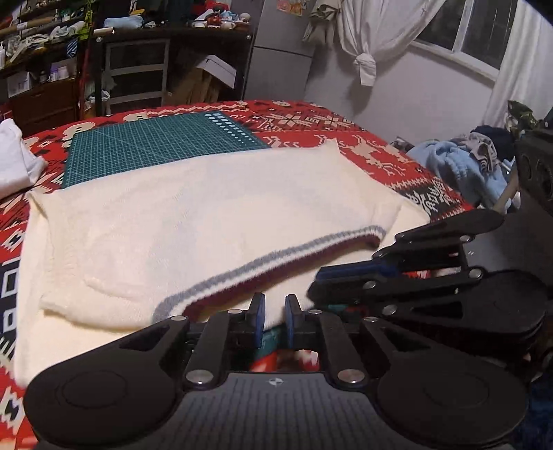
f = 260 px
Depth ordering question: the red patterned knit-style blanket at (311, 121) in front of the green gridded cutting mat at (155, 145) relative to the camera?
no

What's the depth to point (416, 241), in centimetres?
~16 cm

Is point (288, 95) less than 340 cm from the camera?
yes

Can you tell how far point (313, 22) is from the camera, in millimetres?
~1256 mm

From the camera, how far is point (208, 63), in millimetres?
~1299 mm

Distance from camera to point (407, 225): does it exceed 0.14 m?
yes

